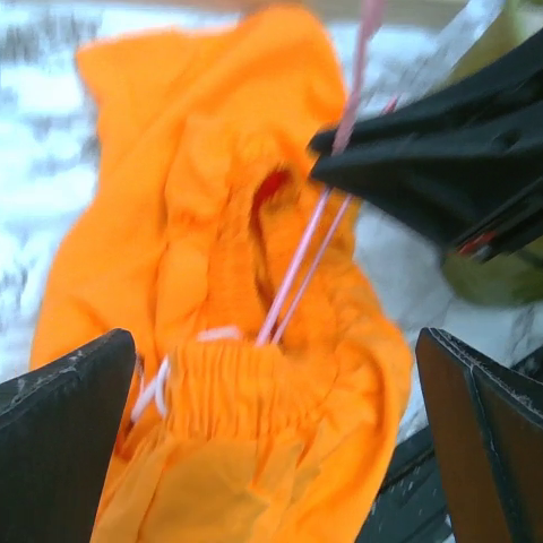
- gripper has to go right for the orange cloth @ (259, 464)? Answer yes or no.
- no
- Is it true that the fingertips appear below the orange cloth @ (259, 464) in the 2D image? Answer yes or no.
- no
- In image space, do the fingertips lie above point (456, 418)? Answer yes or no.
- yes
